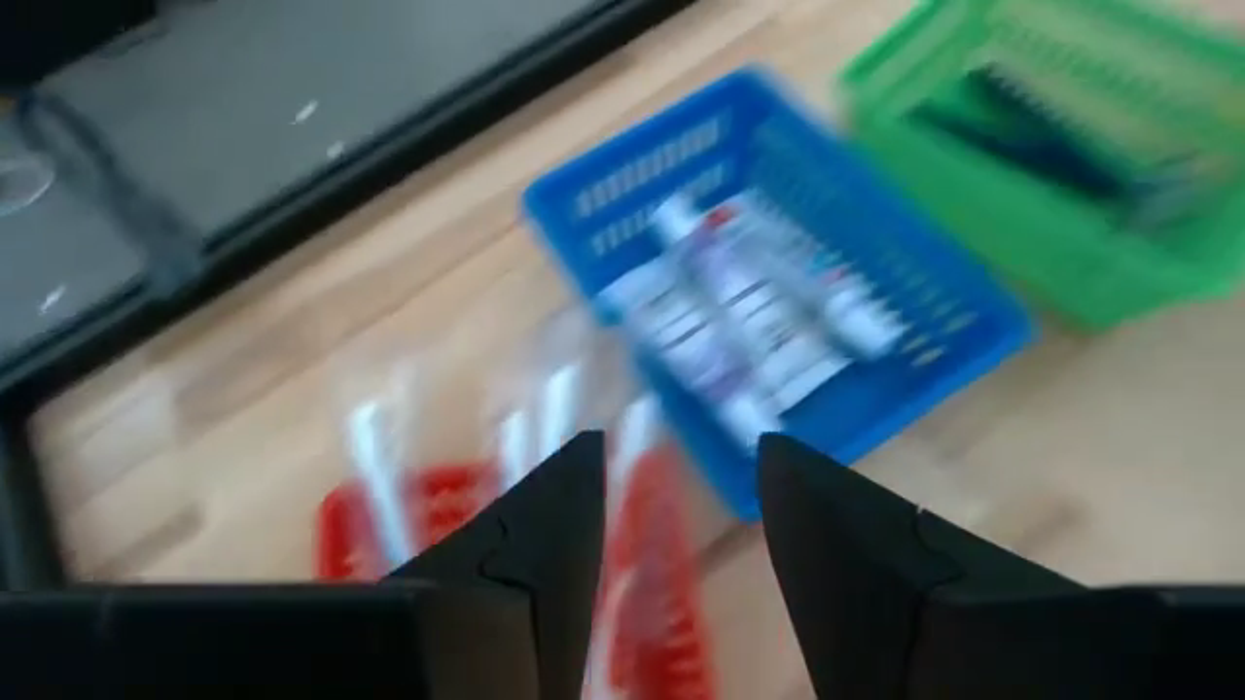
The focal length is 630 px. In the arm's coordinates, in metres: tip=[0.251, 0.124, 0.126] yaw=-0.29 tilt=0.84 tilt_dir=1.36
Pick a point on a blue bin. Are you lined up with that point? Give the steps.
Blue bin: pixel (732, 142)
Going straight down, the gripper lands at: (690, 558)
Offset right in the image: about 0.027 m
Offset up in the image: about 0.178 m
Image right, in the arm's axes = (cos(yaw), sin(yaw)) = (cos(-0.29), sin(-0.29)) = (0.958, -0.286)
Image up, in the arm's axes = (-sin(yaw), cos(yaw)) = (0.286, 0.958)
Move = offset right * image right + offset up * image up = 0.027 * (0.958, -0.286) + 0.178 * (0.286, 0.958) = (0.077, 0.163) m
Target = tip + move = (0.251, 0.124) + (0.077, 0.163) = (0.328, 0.287) m
Distance to move = sqrt(0.077^2 + 0.163^2) = 0.180 m
Lined up (within 0.02 m)? 0.180 >= 0.02, so no
